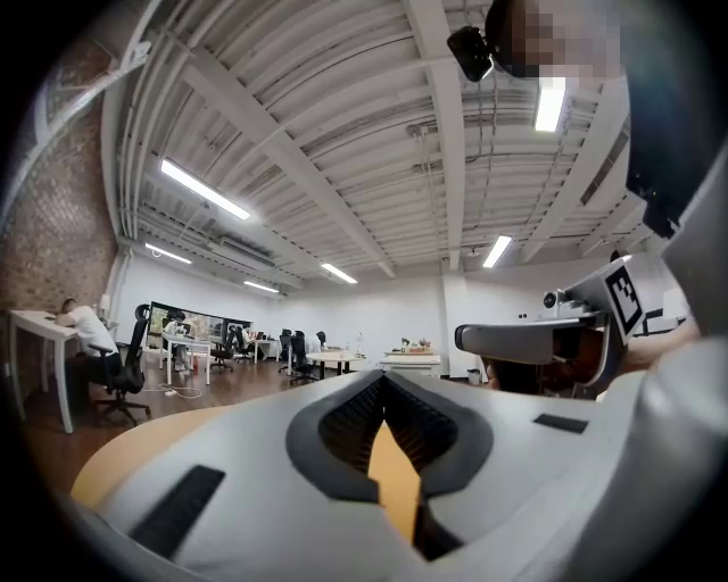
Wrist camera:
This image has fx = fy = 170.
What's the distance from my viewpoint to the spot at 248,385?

Roughly 246 centimetres from the viewpoint.

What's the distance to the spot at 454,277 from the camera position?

Maybe 405 centimetres.

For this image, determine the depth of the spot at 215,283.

The spot at 215,283 sits about 410 centimetres away.

